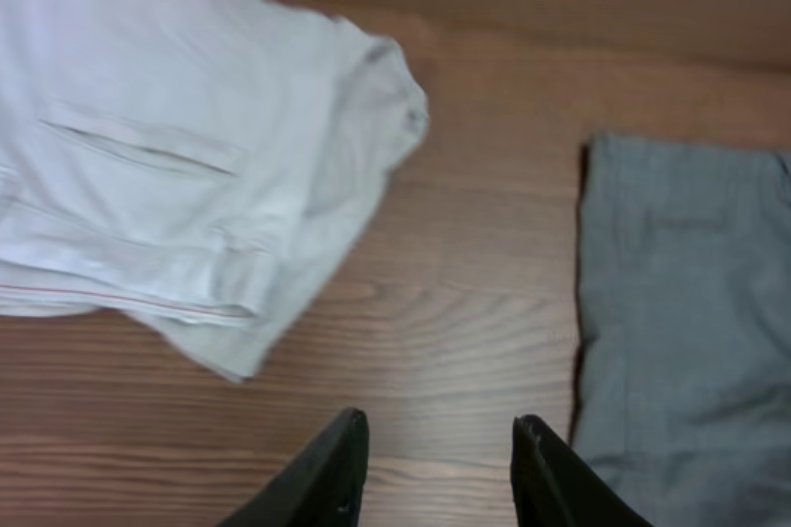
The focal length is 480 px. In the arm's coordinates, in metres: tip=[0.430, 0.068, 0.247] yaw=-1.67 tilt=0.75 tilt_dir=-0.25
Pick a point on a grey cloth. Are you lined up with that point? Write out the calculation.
Grey cloth: pixel (744, 292)
Where the gripper would land if lowered straight down: (389, 410)
Offset right in the image ≈ 0.298 m
Offset up in the image ≈ 0.098 m
Image right, in the arm's axes = (cos(yaw), sin(yaw)) = (cos(-1.67), sin(-1.67)) = (-0.099, -0.995)
Image up, in the arm's axes = (-sin(yaw), cos(yaw)) = (0.995, -0.099)
Move = offset right × image right + offset up × image up = 0.298 × (-0.099, -0.995) + 0.098 × (0.995, -0.099) = (0.068, -0.306) m
Goal = tip + move = (0.430, 0.068) + (0.068, -0.306) = (0.498, -0.238) m
Distance to move = √(0.068² + (-0.306)²) = 0.313 m
Lined up (within 0.02 m)? 0.313 ≥ 0.02, so no
